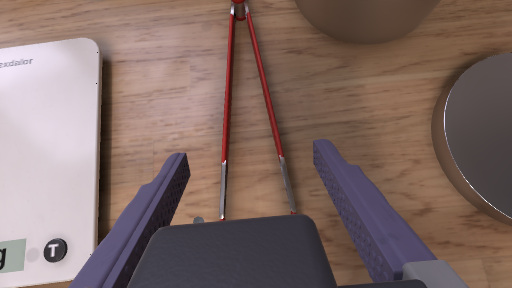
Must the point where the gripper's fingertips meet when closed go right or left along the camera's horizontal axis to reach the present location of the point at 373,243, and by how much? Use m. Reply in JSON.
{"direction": "right", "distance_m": 0.042}

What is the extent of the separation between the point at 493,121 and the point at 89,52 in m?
0.37

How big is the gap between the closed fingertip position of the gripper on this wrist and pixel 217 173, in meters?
0.07

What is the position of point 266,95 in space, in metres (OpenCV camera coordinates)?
(0.009, -0.042, 0.224)

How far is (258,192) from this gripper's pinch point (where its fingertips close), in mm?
69

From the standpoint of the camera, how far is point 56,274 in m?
0.20

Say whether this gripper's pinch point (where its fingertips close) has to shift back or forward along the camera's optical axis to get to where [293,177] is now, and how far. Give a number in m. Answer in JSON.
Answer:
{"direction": "forward", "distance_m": 0.062}

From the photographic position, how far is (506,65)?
0.23 m

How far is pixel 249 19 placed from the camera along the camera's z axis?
0.24 m

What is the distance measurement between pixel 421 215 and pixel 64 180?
0.30 metres

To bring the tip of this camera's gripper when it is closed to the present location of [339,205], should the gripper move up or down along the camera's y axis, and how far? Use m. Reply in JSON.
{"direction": "down", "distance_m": 0.019}

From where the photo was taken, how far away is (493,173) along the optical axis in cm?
20.7

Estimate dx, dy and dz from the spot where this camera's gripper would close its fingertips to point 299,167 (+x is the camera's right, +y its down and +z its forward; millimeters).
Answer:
(43, 12, 64)

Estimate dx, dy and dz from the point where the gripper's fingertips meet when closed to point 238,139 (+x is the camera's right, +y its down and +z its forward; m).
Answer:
(-0.013, -0.013, 0.072)

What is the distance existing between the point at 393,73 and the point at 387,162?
0.09 meters

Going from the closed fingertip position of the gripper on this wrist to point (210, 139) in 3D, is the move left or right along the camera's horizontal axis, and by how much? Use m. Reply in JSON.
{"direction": "left", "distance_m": 0.039}

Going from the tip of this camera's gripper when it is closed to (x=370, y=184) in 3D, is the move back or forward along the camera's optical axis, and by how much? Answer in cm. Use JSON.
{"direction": "back", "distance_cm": 5.7}

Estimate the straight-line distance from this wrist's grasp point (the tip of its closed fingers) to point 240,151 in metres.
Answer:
0.07

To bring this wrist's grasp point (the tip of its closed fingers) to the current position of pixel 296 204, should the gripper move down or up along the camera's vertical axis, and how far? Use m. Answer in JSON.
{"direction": "down", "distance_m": 0.044}

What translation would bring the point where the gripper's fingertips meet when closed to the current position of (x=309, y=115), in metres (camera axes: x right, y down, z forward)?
(0.054, -0.036, 0.076)
